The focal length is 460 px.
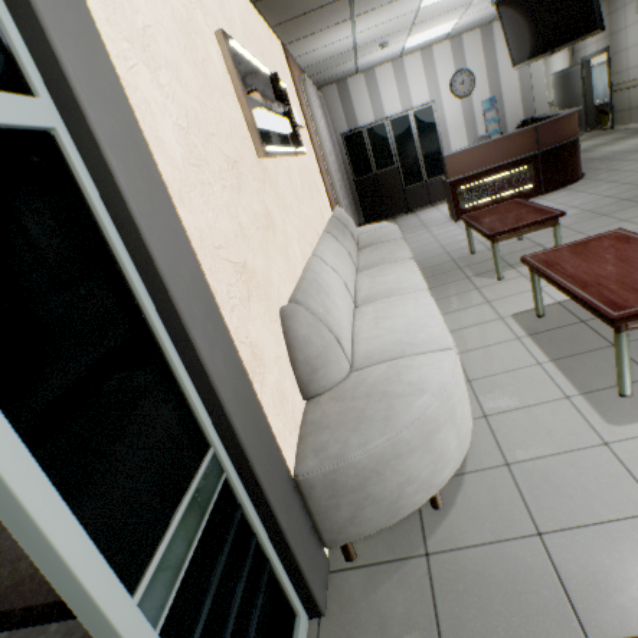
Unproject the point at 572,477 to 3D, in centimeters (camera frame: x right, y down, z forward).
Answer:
(124, 78, 214)

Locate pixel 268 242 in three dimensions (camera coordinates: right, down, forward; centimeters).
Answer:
(-30, -45, 289)

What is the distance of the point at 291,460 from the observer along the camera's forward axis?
2121 mm

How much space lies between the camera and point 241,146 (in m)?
2.92

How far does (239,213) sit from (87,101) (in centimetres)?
118

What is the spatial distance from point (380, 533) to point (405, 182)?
10.4m

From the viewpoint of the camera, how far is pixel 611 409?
8.23 ft

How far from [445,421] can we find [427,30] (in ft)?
30.3

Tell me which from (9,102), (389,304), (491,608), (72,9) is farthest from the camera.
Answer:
(389,304)

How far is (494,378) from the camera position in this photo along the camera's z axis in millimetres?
3234

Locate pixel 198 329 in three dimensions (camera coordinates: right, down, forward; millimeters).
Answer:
(-392, 42, 1527)

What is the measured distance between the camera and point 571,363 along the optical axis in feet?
10.1

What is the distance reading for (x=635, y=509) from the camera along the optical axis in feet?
6.09

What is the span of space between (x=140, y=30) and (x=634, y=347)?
3.27 metres

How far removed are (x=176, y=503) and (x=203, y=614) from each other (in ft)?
1.04

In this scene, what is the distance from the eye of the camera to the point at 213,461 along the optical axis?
155 cm

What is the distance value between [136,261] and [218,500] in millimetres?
812

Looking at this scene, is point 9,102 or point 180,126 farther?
point 180,126

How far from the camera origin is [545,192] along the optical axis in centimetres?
858

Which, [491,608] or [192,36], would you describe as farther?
[192,36]

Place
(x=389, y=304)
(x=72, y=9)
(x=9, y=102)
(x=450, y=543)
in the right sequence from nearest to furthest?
(x=9, y=102), (x=72, y=9), (x=450, y=543), (x=389, y=304)

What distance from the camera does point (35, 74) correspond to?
1.26 m

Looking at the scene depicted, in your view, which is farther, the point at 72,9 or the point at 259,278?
the point at 259,278
